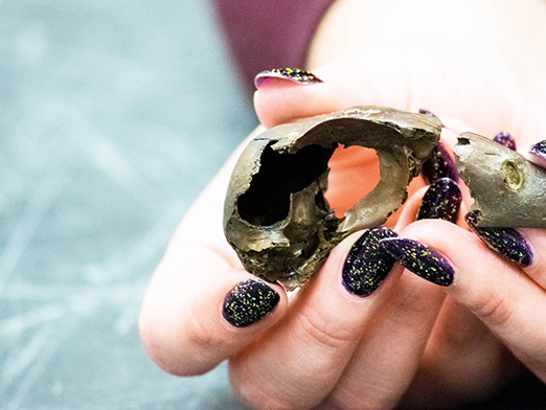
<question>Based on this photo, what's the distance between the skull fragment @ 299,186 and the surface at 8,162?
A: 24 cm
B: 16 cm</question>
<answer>B</answer>
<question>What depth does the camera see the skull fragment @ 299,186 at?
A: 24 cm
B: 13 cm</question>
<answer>A</answer>
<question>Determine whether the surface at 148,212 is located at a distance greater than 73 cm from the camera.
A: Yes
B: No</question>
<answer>B</answer>
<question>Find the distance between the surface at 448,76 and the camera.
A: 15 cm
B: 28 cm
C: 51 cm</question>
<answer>B</answer>
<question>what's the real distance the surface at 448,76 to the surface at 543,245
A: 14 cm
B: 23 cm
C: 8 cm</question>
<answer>C</answer>
